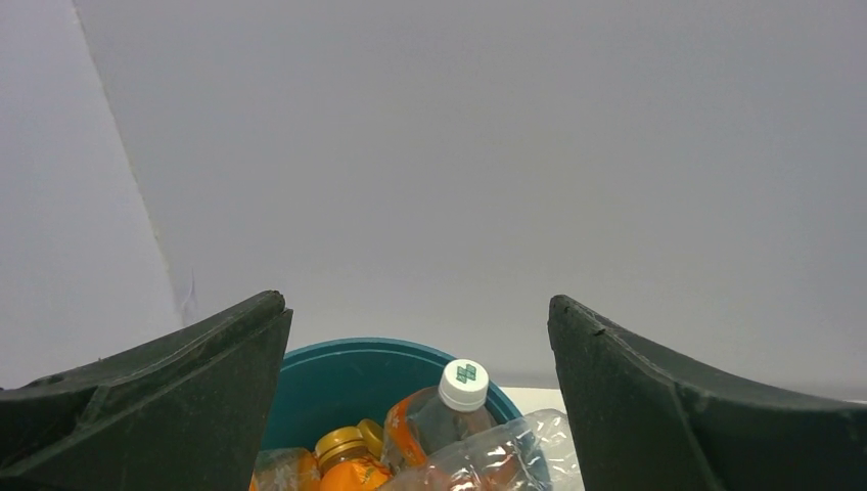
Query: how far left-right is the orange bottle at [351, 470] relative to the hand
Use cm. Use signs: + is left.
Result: 5.4
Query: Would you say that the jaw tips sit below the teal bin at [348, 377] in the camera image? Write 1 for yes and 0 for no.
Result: 0
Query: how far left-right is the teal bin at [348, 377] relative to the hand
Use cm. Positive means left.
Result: 6.6
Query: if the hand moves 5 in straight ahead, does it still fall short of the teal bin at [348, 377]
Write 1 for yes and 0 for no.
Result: 0
